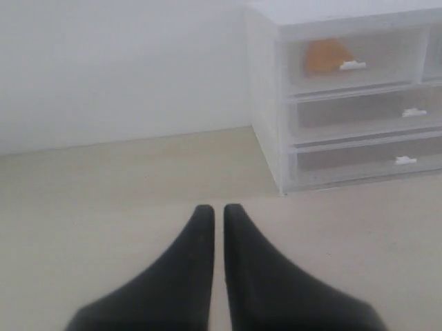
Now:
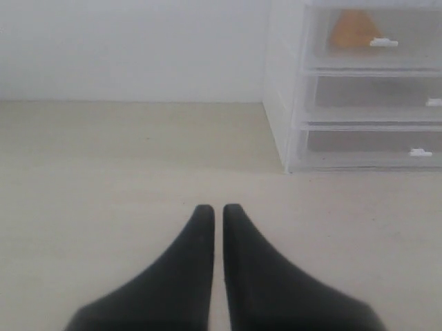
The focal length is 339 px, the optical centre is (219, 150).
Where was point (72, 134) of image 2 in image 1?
[72, 180]
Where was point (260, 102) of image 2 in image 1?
[249, 125]
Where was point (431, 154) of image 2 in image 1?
[416, 161]
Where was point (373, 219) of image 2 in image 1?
[368, 232]
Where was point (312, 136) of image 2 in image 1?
[301, 158]
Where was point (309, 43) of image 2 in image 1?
[284, 74]
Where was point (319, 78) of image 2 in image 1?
[298, 104]
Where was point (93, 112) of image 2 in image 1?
[90, 156]
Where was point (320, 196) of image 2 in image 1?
[316, 214]
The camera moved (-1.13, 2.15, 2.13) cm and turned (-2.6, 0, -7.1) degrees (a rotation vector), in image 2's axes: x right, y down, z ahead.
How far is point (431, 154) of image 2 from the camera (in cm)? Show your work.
Match in image 1: (416, 161)
Lens distortion: small
Without the rotation = (416, 161) rotated by (2.6, 0, 7.1) degrees = (414, 170)
Disparity in x = 414 - 431 = -17 px
Pixels from centre = 414 - 219 = 195 px
Depth = (focal length * move right - pixels from centre * move ahead) / disparity = (339 * (-1.13) - 195 * 2.13) / (-17) = (-383.07 - 415.35) / (-17) = -798.42 / (-17) = 47.0 cm
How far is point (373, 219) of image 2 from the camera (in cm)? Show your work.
Match in image 1: (368, 232)
Lens distortion: small
Without the rotation = (368, 232) rotated by (2.6, 0, 7.1) degrees = (356, 233)
Disparity in x = 356 - 373 = -17 px
Pixels from centre = 356 - 219 = 137 px
Depth = (focal length * move right - pixels from centre * move ahead) / disparity = (339 * (-1.13) - 137 * 2.13) / (-17) = (-383.07 - 291.81) / (-17) = -674.88 / (-17) = 39.7 cm
